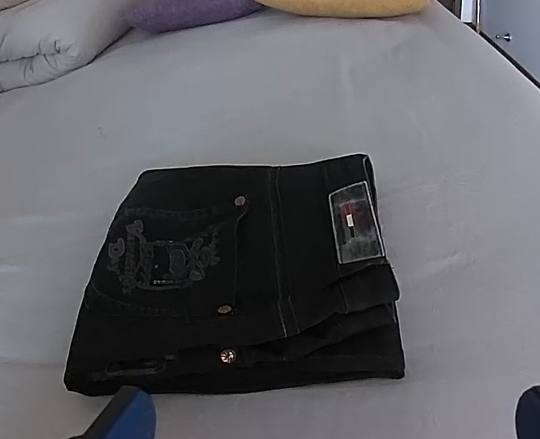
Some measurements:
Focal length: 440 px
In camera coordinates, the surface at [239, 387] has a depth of 28.2 centimetres.
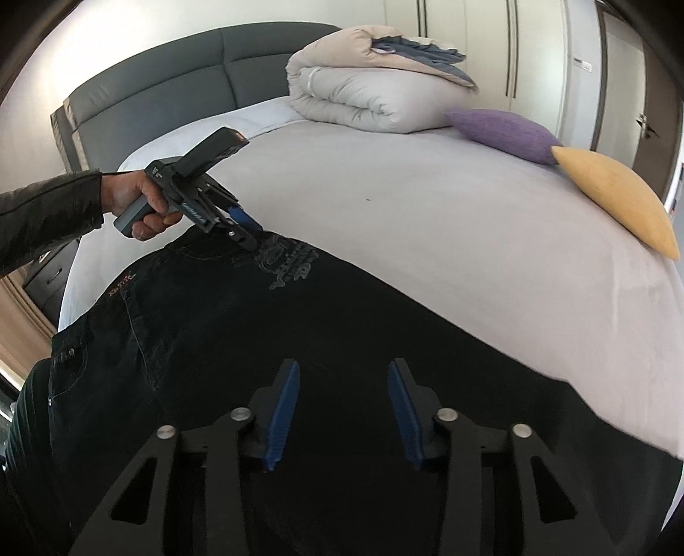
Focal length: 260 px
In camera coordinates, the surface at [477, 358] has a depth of 19.8 centimetres.
